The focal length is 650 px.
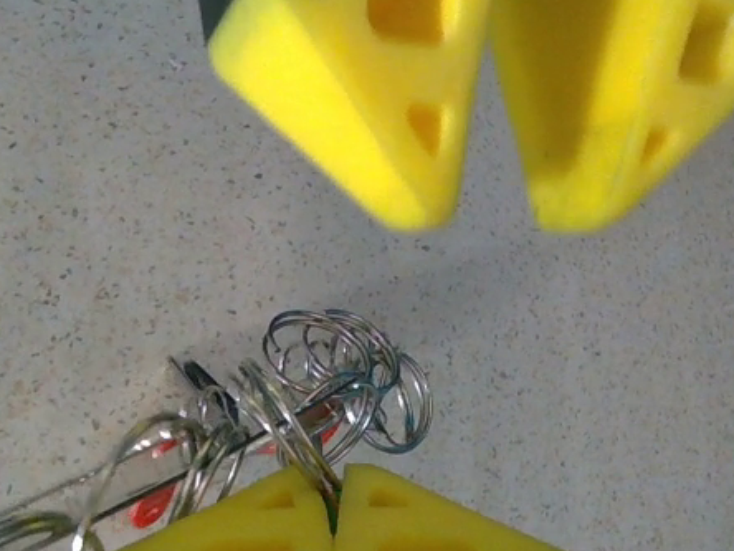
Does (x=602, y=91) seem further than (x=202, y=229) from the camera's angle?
No

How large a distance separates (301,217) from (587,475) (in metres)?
0.23

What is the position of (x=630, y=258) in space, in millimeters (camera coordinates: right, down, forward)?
(187, -12, 471)

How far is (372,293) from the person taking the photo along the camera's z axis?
1.129ft

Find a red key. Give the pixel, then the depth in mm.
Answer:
[147, 510], 255 mm

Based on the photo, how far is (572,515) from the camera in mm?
377

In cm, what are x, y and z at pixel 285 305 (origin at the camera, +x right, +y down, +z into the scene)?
(-4.0, 1.4, 31.5)

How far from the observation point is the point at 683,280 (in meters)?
0.50

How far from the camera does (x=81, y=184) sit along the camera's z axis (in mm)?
277

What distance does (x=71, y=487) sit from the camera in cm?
24.5

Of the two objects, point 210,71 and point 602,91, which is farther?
point 210,71

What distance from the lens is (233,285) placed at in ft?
0.99

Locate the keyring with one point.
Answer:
(352,359)

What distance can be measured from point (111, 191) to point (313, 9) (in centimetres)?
24.4

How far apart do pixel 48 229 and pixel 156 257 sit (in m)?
0.05

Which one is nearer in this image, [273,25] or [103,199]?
[273,25]

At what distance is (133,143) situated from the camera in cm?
29.5

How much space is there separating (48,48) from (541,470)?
337 mm

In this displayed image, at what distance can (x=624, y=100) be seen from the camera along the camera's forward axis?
8.8cm
